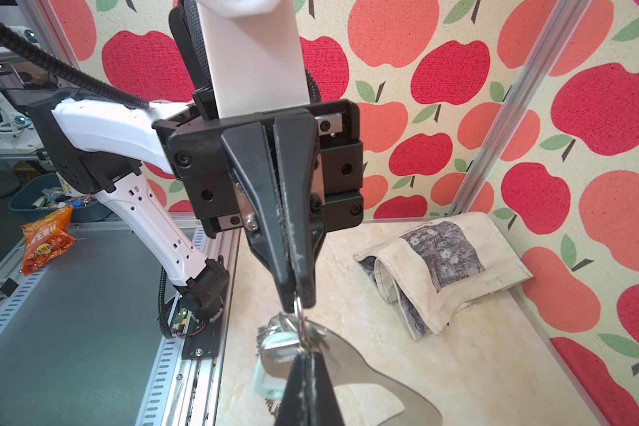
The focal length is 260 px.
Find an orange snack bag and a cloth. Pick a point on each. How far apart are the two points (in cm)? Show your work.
Orange snack bag: at (48, 239), depth ≈ 64.8 cm
Cloth: at (450, 262), depth ≈ 63.2 cm
Difference in the image plane ≈ 100.4 cm
Depth difference = 64.8 - 63.2 = 1.6 cm
Distance = sqrt(difference in the image plane^2 + depth difference^2) = sqrt(100.4^2 + 1.6^2) = 100.4 cm
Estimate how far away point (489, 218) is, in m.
0.688
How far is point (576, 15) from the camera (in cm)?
50.6
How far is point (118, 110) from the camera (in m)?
0.271
